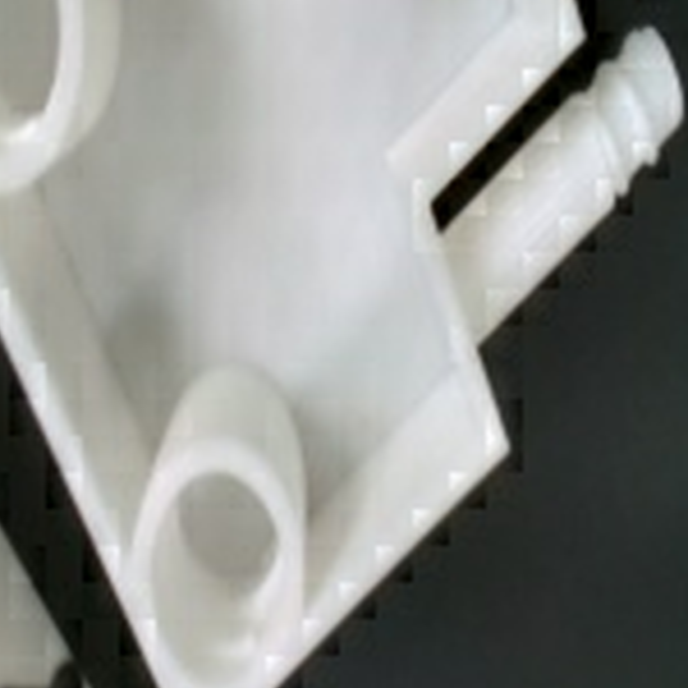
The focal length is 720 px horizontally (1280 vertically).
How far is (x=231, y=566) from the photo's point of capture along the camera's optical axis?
0.547 ft

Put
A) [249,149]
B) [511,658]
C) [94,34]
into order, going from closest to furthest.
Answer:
[94,34], [249,149], [511,658]

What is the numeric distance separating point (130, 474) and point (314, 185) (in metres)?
0.05

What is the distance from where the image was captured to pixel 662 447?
16.9 cm

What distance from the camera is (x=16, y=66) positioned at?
0.15 meters

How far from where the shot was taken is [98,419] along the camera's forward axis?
0.15 m

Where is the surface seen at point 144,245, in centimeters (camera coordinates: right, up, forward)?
(-4.3, 1.2, 15.5)

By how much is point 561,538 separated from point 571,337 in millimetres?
28

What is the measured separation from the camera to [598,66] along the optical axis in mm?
154

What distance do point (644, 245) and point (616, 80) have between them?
0.03 meters

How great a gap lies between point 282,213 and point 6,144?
0.05 meters

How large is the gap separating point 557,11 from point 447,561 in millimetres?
79

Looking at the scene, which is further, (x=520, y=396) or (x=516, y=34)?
(x=520, y=396)

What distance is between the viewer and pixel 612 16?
15.3cm

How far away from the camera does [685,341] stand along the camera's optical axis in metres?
0.17

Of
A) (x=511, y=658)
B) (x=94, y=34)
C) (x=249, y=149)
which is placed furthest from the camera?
(x=511, y=658)

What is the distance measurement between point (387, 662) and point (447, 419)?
0.04m

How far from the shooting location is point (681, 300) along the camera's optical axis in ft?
0.54

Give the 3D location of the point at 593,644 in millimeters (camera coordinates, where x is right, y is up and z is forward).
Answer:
(61, -41, 177)

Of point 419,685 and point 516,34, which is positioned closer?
point 516,34

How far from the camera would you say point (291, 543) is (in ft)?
0.45

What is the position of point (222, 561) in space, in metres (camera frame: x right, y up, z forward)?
(-0.028, -0.028, 0.166)

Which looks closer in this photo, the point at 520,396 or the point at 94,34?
the point at 94,34
